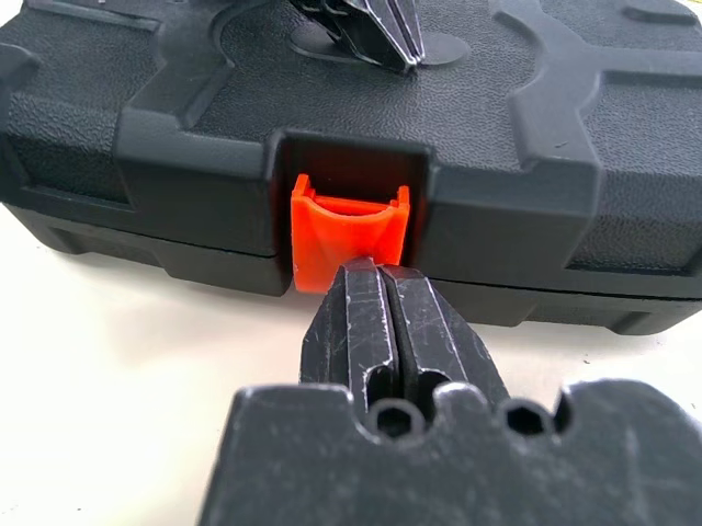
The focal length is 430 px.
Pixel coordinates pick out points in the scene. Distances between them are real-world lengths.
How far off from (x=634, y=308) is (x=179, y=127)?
0.13 metres

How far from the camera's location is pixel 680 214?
97mm

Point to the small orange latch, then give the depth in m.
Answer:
[349,228], 0.092 m

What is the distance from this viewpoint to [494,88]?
0.389ft

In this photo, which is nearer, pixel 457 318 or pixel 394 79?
pixel 457 318

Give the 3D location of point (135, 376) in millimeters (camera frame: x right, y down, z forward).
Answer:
(-63, 34, 127)

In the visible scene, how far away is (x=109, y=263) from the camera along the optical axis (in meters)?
0.15

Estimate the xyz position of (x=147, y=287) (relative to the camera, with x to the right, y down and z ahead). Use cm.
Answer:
(-6.8, 0.9, 14.6)

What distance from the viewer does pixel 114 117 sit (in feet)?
0.34

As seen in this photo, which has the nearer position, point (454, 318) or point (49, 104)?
point (454, 318)

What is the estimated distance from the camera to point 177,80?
0.11 meters

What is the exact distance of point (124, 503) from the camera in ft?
0.35

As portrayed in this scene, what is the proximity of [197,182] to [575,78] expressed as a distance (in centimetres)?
10.6

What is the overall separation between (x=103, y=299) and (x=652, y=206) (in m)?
0.16

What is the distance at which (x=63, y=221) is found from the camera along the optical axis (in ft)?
0.41

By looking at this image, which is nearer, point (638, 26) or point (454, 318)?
point (454, 318)

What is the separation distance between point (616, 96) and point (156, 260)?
0.15m

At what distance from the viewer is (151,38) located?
12.9 centimetres
